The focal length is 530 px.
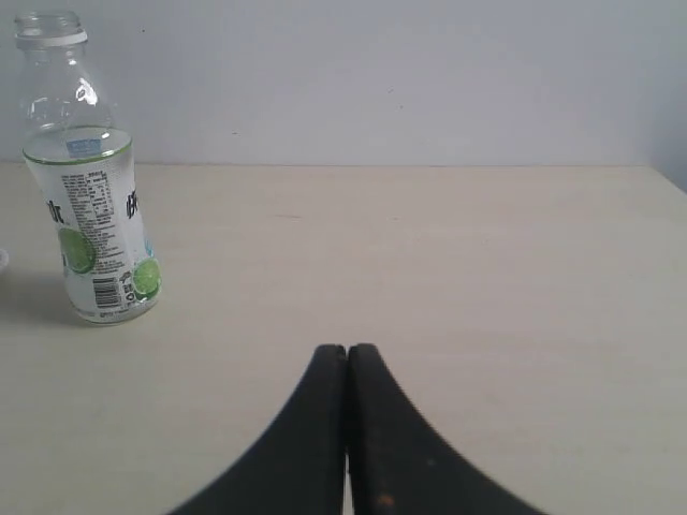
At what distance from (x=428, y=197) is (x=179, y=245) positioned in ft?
0.929

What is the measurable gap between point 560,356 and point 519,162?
365 millimetres

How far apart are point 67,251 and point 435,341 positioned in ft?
0.929

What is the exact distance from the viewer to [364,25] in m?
0.592

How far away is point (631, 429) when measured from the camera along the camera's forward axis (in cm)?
34.3

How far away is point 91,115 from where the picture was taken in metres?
0.351

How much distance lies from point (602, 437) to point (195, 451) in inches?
9.98

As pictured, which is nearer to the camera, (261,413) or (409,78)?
(261,413)

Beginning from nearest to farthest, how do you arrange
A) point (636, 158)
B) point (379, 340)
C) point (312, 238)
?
point (379, 340) < point (312, 238) < point (636, 158)

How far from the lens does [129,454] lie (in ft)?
1.054

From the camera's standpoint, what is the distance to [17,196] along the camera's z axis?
1.994ft

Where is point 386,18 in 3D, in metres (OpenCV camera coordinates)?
(0.050, -0.238, 0.588)

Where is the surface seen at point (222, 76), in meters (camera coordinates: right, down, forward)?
(-0.140, -0.185, 0.624)

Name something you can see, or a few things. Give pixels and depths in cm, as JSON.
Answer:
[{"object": "bottle", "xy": [91, 193], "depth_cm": 36.4}]

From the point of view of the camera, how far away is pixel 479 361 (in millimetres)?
392

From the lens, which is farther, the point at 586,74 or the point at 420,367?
the point at 586,74

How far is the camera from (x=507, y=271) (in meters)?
0.491

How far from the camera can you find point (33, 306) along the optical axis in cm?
44.0
